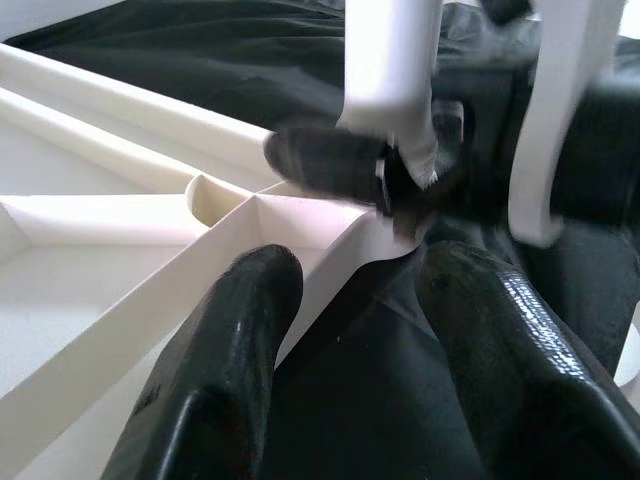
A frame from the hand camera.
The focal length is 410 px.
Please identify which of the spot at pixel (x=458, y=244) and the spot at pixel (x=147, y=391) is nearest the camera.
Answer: The spot at pixel (x=147, y=391)
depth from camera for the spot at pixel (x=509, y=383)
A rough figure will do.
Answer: Approximately 61 mm
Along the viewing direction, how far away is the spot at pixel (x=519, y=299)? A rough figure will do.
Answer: Approximately 68 mm
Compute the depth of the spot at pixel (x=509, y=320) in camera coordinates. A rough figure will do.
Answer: Approximately 65 mm
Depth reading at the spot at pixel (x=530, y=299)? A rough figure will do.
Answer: Approximately 68 mm
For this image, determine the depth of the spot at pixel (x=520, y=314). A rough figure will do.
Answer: Approximately 65 mm
